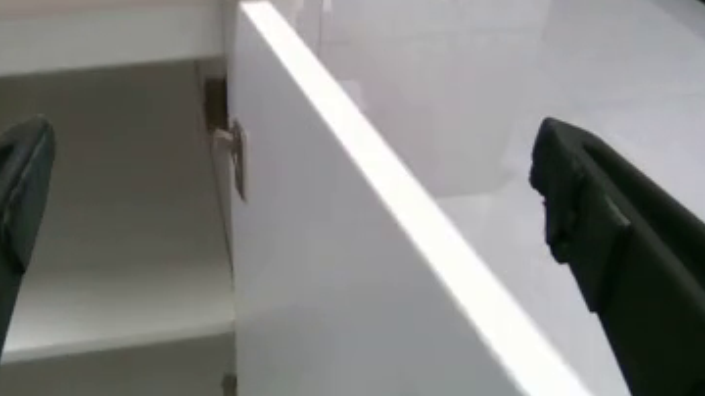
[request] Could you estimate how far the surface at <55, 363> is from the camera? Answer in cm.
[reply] 80.6 cm
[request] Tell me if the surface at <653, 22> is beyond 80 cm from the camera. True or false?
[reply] true
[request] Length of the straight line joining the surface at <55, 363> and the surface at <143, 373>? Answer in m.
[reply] 0.118 m
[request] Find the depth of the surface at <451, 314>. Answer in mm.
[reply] 223 mm
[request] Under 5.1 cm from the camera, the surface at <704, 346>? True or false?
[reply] false
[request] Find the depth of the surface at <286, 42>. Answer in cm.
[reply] 31.5 cm
